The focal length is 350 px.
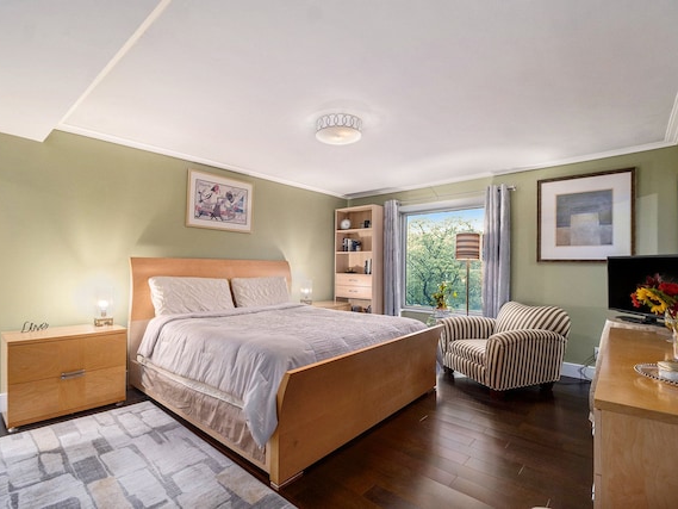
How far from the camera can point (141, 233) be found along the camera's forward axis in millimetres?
3618

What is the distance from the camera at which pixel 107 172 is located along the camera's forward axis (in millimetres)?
3379

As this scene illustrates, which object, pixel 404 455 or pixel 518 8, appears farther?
pixel 404 455

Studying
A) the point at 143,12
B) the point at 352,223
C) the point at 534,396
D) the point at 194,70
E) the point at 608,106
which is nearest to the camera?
the point at 143,12

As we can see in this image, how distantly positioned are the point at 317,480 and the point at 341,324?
119 centimetres

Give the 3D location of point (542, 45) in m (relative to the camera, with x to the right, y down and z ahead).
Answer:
(1.12, -1.15, 2.00)

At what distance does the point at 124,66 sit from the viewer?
84.7 inches

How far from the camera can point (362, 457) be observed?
7.46 ft

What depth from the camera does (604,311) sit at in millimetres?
3909

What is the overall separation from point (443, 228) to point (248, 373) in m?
4.11

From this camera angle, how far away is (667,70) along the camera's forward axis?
2.28m

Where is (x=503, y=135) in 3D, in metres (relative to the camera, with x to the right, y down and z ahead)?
(1.52, -1.11, 3.35)

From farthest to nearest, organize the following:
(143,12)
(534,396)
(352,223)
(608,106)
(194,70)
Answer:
(352,223)
(534,396)
(608,106)
(194,70)
(143,12)

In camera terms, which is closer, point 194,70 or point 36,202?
point 194,70

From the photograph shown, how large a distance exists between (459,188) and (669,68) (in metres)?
2.76

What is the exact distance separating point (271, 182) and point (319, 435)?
3590 mm

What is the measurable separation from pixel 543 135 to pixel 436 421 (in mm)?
2725

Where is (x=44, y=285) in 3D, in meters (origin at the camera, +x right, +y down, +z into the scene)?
(-2.59, 0.27, 3.00)

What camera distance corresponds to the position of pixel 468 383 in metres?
3.80

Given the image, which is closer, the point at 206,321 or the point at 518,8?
the point at 518,8

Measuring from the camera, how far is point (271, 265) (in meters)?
4.80

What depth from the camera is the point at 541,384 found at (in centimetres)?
362

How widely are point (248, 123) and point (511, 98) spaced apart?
209 cm
